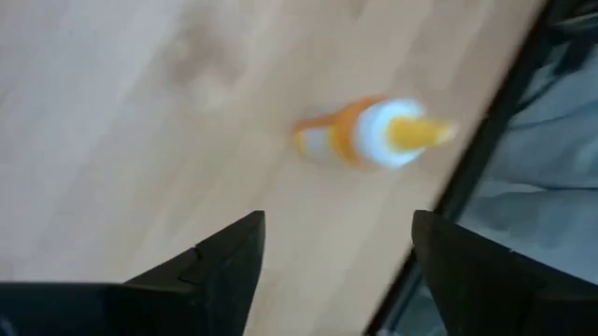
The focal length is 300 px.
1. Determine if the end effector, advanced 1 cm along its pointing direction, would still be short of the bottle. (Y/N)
Y
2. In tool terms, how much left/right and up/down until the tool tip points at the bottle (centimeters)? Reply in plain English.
Needs 2.2 cm right and 2.7 cm up to point at the bottle.
